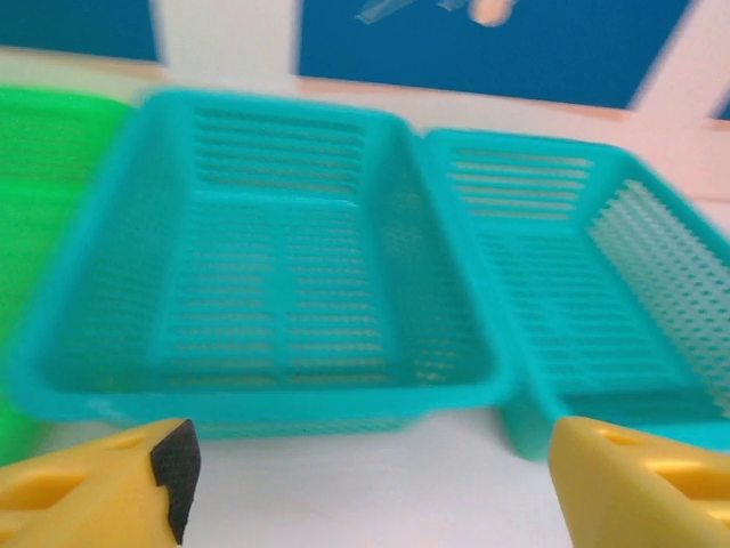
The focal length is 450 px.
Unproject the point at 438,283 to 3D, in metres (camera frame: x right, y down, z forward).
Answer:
(0.055, 0.008, 0.339)

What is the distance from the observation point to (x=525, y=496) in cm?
30.9

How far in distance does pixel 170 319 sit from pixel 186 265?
0.208 feet

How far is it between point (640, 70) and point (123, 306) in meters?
0.587

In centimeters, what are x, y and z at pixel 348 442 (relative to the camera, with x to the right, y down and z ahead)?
(-1.2, 11.9, 31.6)

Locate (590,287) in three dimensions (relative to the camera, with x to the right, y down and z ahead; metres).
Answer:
(0.241, 0.015, 0.479)

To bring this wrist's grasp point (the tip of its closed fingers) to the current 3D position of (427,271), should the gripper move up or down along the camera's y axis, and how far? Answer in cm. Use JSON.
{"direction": "up", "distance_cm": 3.7}

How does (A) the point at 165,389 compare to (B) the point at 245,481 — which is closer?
(B) the point at 245,481

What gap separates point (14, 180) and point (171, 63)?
19.4cm

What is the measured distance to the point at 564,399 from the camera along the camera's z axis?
0.369m

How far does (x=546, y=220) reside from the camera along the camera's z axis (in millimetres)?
544

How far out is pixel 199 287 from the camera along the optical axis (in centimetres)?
38.9

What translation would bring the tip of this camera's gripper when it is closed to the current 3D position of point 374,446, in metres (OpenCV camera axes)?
(0.005, 0.088, 0.224)

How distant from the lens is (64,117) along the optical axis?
0.413m

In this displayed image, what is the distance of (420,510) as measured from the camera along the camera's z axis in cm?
29.1

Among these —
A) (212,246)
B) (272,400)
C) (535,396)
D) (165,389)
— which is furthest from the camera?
(212,246)

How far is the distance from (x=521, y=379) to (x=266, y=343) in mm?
199

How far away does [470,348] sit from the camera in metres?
0.286

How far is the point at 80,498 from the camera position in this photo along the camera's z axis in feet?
0.206

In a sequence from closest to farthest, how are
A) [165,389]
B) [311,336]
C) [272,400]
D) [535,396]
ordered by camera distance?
[272,400] < [535,396] < [165,389] < [311,336]

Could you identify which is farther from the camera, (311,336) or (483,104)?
(483,104)

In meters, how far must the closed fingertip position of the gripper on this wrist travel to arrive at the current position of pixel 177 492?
0.040

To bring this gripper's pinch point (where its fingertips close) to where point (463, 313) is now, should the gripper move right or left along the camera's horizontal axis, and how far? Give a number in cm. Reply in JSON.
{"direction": "right", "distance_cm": 6.4}

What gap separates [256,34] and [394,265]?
255 millimetres

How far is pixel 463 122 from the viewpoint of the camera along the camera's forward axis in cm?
52.4

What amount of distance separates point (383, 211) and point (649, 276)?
28.0 centimetres

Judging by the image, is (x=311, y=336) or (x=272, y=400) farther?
(x=311, y=336)
